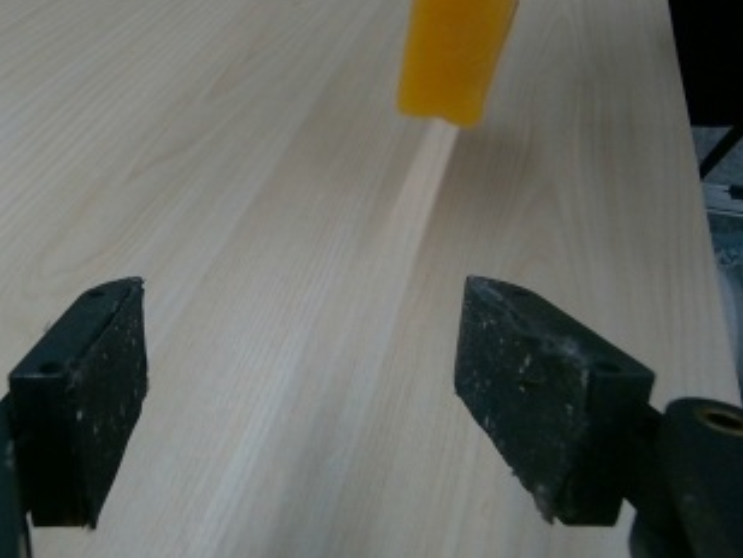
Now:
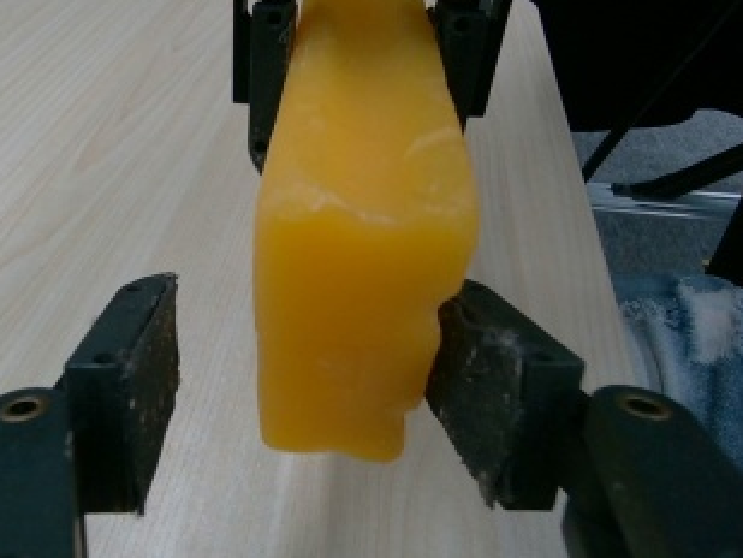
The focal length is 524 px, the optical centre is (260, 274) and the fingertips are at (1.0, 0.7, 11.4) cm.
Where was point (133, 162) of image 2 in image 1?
[258, 94]
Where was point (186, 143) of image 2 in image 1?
[305, 81]
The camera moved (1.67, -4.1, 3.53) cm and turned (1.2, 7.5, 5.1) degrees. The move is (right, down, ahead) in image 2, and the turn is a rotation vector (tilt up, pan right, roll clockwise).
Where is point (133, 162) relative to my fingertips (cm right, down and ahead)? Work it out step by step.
In image 1: (258, 94)
Lens distortion: small
Without the rotation = (258, 94) rotated by (-1.2, -7.5, -5.1) degrees = (174, 108)
Disparity in y = 108 − 162 = -54 px
Pixels from centre = 108 − 274 = -166 px
Depth = (focal length × move down − pixels from centre × move ahead) ÷ disparity = (524 × (-4.1) − (-166) × 3.53) ÷ (-54) = (-2148.4 − (-585.98)) ÷ (-54) = -1562.42 ÷ (-54) = 28.9 cm
Right of the camera = (x − centre x) × depth ÷ focal length = (133 − 260) × 28.9 ÷ 524 = -7.0 cm
Down from the camera = (y − centre y) × depth ÷ focal length = (162 − 274) × 28.9 ÷ 524 = -6.2 cm
From the fingertips = (right, down, depth) − fingertips = (-7.0, -6.2, 28.9) − (1.0, 0.7, 11.4) = (-8.0, -6.9, 17.5) cm
Between the fingers? no
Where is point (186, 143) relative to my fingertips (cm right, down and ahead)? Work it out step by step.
In image 1: (305, 81)
Lens distortion: small
Without the rotation = (305, 81) rotated by (-1.2, -7.5, -5.1) degrees = (220, 93)
Disparity in y = 93 − 143 = -50 px
Pixels from centre = 93 − 274 = -181 px
Depth = (focal length × move down − pixels from centre × move ahead) ÷ disparity = (524 × (-4.1) − (-181) × 3.53) ÷ (-50) = (-2148.4 − (-638.93)) ÷ (-50) = -1509.47 ÷ (-50) = 30.2 cm
Right of the camera = (x − centre x) × depth ÷ focal length = (186 − 260) × 30.2 ÷ 524 = -4.3 cm
Down from the camera = (y − centre y) × depth ÷ focal length = (143 − 274) × 30.2 ÷ 524 = -7.5 cm
From the fingertips = (right, down, depth) − fingertips = (-4.3, -7.5, 30.2) − (1.0, 0.7, 11.4) = (-5.3, -8.2, 18.8) cm
Between the fingers? no
